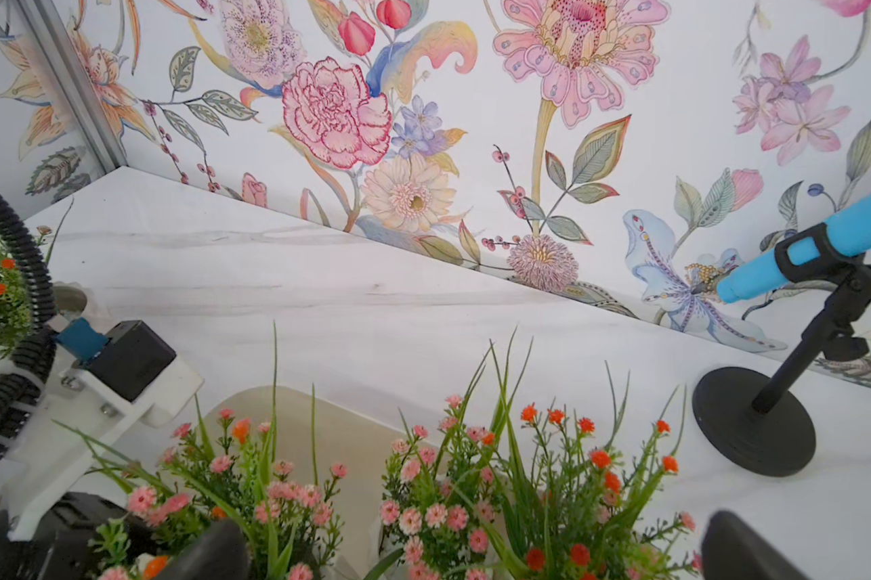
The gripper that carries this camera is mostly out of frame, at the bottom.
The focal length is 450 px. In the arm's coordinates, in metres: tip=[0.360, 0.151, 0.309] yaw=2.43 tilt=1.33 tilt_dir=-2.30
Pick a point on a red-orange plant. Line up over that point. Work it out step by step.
Red-orange plant: pixel (578, 553)
Where the gripper would land: below the picture
Error right in the picture ≈ 0.059 m
Error up in the picture ≈ 0.054 m
Picture right, in the arm's axes = (cos(yaw), sin(yaw)) = (cos(2.43), sin(2.43)) = (-0.757, 0.653)
Picture up, in the arm's axes = (-sin(yaw), cos(yaw)) = (-0.653, -0.757)
Move = error right × picture right + error up × picture up = 0.059 × (-0.757, 0.653) + 0.054 × (-0.653, -0.757) = (-0.080, -0.002) m
Goal = tip + move = (0.360, 0.151) + (-0.080, -0.002) = (0.280, 0.149) m
Length of the move = √((-0.080)² + (-0.002)²) = 0.080 m
Lined up before the move (within 0.02 m)? 0.080 ≥ 0.02, so no
